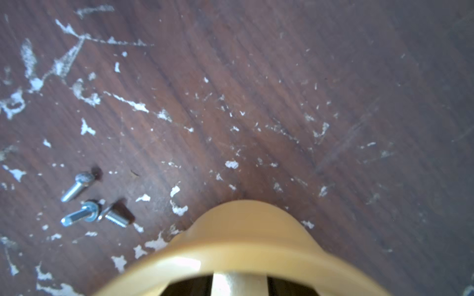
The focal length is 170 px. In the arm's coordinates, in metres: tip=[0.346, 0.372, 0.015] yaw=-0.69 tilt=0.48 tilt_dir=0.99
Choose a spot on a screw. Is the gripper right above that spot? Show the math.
Screw: at (84, 178)
Spot straight below the gripper: (238, 234)
Error right in the picture ~ -0.094 m
Error up in the picture ~ 0.031 m
Picture right, in the arm's axes = (cos(yaw), sin(yaw)) = (cos(-0.69), sin(-0.69)) = (0.771, -0.637)
Picture up, in the arm's axes = (-sin(yaw), cos(yaw)) = (0.637, 0.771)
Move = error right * picture right + error up * picture up = -0.094 * (0.771, -0.637) + 0.031 * (0.637, 0.771) = (-0.053, 0.084) m
Goal = tip + move = (0.346, 0.372) + (-0.053, 0.084) = (0.293, 0.456) m
Length of the move = sqrt((-0.053)**2 + 0.084**2) = 0.099 m
Lined up (within 0.02 m)? 0.099 >= 0.02, so no
